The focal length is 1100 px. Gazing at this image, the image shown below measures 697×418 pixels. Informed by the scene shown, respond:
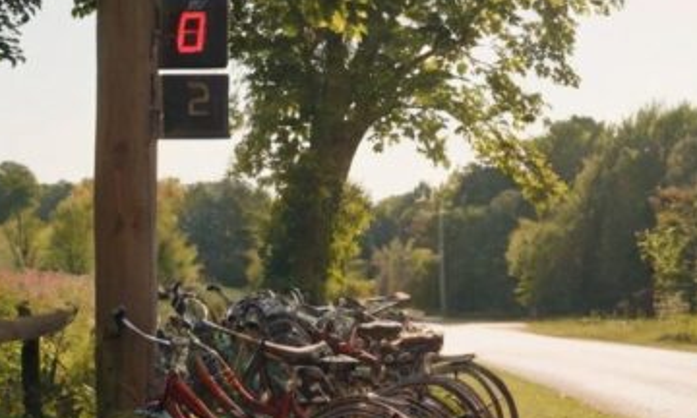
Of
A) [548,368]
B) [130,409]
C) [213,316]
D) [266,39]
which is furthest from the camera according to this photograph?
[548,368]

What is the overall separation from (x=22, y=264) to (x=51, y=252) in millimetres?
25010

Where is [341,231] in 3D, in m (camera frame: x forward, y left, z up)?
(19.62, 0.10, -0.39)

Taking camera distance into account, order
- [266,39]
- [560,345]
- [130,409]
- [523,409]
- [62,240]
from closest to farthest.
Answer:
[130,409] < [523,409] < [266,39] < [560,345] < [62,240]

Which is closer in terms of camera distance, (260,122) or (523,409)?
(523,409)

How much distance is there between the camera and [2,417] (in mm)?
4591

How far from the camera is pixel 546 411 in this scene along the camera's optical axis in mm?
13809

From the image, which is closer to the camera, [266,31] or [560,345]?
[266,31]

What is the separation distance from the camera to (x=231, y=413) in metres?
6.12

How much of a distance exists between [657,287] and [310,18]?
55.1m

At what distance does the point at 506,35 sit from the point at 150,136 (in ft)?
49.3

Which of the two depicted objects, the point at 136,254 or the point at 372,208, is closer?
the point at 136,254

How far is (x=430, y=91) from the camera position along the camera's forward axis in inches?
786

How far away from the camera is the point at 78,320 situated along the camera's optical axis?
12.0 m

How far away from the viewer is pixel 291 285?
18.6 m

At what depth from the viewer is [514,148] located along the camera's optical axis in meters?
21.0

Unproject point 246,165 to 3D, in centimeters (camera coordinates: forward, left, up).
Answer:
(2039, 181, 79)

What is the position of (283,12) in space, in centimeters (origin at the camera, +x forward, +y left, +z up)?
(1104, 62, 194)

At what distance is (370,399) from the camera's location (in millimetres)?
5516

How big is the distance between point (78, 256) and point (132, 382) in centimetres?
4077

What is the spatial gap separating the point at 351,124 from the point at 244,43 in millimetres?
2326

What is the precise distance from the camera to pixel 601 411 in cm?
1418

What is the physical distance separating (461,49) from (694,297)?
42.3m
